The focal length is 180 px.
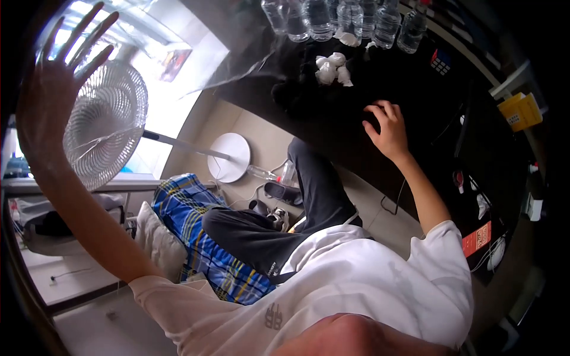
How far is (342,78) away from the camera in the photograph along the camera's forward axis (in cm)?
36.3

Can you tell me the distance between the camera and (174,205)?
0.79 m

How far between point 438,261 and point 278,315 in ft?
0.98

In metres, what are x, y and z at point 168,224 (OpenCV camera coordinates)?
(-0.567, 0.176, 0.801)

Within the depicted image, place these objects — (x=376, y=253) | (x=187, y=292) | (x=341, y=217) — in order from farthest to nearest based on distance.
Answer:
(x=341, y=217) > (x=376, y=253) > (x=187, y=292)

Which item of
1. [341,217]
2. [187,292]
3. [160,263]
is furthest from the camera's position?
[160,263]

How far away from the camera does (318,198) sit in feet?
1.94

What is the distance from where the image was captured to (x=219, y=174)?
1.26 meters

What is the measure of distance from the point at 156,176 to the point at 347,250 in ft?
5.03

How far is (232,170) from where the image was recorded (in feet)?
4.08

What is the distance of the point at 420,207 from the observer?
0.32 m

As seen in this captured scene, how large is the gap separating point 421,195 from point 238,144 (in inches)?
45.62

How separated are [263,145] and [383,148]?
3.045ft

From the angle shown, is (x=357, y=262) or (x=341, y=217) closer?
(x=357, y=262)

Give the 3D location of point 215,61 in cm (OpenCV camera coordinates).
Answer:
(-49.3, -98.8, 109.2)

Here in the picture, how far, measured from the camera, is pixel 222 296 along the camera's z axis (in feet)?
2.49

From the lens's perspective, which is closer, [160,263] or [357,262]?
[357,262]

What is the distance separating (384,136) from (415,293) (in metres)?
0.31

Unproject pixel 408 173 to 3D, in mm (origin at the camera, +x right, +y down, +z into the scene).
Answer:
(283, -37, 330)

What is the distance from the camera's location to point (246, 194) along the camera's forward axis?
1254 mm

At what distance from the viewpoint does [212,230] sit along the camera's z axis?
654 millimetres

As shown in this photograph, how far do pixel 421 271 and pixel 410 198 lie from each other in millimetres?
186

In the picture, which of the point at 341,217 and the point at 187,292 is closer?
the point at 187,292
